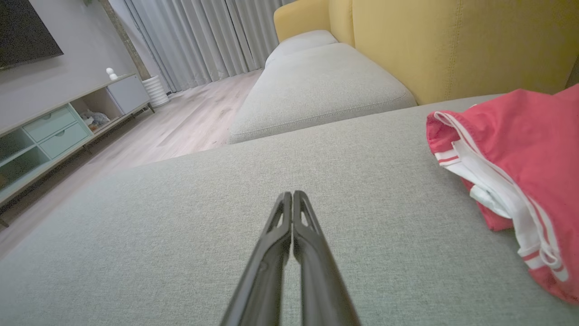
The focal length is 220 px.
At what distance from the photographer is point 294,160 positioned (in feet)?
1.163

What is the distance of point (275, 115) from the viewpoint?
2.137ft

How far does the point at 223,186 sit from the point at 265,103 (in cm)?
45.4

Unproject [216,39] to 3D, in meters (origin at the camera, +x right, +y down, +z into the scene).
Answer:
(-1.089, -2.126, 3.291)

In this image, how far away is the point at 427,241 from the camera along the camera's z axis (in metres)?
0.203

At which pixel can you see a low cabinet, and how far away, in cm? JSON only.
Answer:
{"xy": [54, 131], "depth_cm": 171.8}

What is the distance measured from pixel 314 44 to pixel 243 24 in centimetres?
213.1

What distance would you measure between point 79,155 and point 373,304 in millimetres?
3025

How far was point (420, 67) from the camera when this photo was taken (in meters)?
0.583

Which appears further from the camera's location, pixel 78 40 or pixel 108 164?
pixel 78 40

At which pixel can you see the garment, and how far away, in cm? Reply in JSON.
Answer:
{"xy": [524, 168], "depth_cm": 18.7}

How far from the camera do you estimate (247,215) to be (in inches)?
11.10

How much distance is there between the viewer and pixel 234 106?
2153 mm

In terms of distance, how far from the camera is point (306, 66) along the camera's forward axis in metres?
0.966

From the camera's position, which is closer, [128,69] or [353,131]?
[353,131]

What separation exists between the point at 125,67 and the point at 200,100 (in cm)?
115.1

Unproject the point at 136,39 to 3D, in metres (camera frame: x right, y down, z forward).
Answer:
(-2.240, -2.078, 3.160)

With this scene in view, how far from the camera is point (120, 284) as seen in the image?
10.08 inches

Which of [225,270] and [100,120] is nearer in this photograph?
[225,270]
